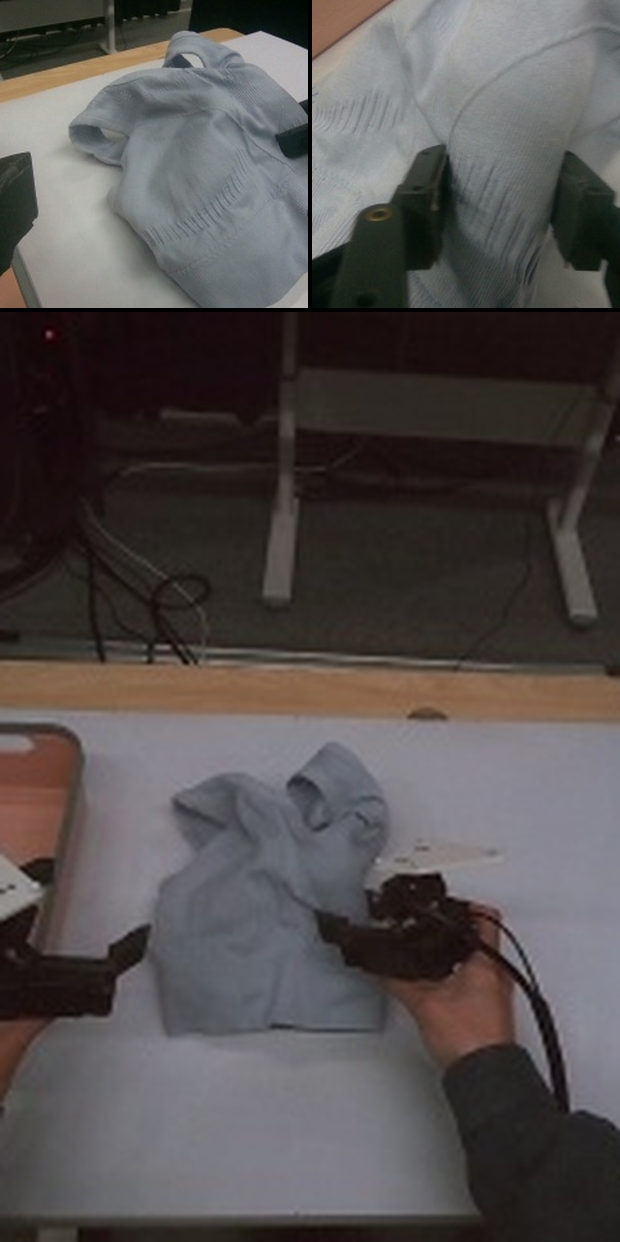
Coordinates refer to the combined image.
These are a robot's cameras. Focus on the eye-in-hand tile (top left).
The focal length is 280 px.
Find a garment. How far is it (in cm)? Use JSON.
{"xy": [208, 154], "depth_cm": 21.5}
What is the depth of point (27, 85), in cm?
44.4
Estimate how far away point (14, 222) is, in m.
0.075
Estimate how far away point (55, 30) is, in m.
2.043
